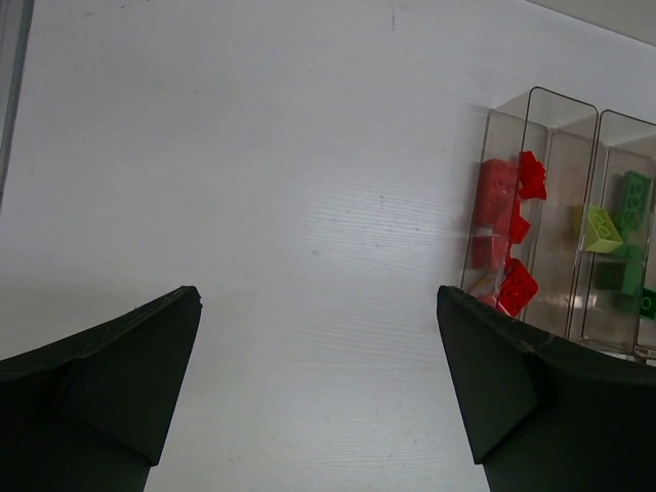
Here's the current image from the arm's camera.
Tell me the distance from the camera to the spot at pixel 139,230. I need it in inches. No need to be exact. Digits only.
13
Depth to the spot at pixel 51,146, please. I need it in inches. No need to be exact. Digits only.
12
how far away is the spot at pixel 282,435 from the camera in this shot
I need it in inches. No need to be exact. Digits only.
14
